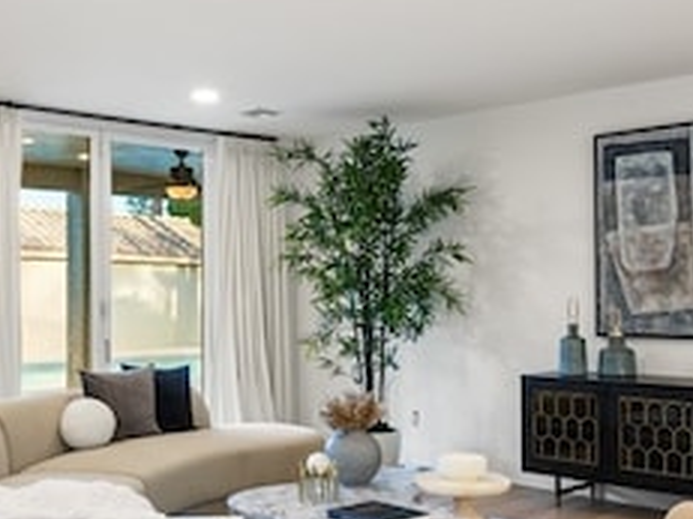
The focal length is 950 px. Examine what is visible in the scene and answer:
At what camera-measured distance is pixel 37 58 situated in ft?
16.9

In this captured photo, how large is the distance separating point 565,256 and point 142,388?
2.66 meters

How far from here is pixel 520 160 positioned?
6.15 metres

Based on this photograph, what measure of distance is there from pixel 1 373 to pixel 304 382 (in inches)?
94.7

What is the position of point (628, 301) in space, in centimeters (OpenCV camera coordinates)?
(166, 25, 547)

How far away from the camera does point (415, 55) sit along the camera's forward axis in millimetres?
4954

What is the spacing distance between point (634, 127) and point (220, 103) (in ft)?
8.39

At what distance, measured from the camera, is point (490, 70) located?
17.3 ft

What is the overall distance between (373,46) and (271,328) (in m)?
3.13

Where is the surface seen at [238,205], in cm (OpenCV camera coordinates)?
(-78, -38, 726)

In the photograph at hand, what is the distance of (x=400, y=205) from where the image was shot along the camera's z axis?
6.55 metres

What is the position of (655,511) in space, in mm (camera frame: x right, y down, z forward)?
(1770, 1442, 5192)

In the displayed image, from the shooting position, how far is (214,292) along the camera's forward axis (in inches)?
282

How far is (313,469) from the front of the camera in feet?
12.5

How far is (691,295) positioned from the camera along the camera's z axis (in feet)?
17.1

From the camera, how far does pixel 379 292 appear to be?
20.9 feet
